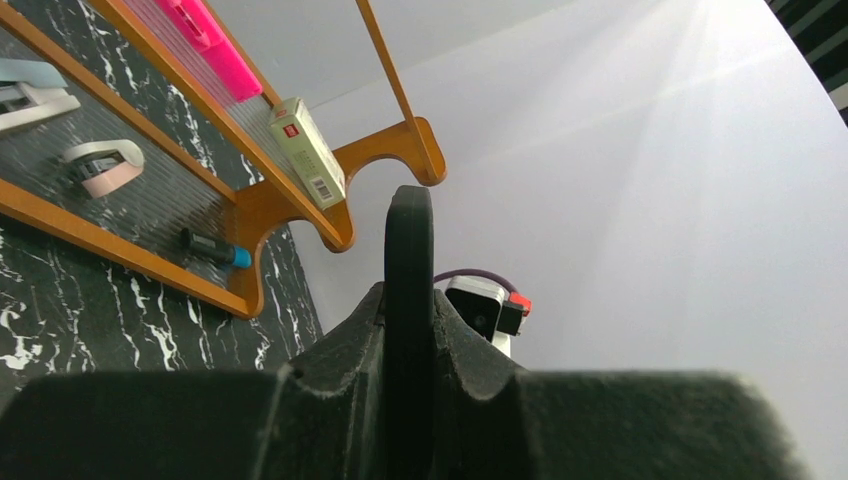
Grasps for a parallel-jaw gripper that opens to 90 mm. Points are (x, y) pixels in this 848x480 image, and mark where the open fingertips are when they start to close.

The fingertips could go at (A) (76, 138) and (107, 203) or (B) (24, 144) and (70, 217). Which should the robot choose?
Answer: A

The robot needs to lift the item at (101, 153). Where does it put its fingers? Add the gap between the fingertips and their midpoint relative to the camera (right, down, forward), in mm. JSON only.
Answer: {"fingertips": [[77, 137], [112, 201]], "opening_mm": 58, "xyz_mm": [-278, -64, 371]}

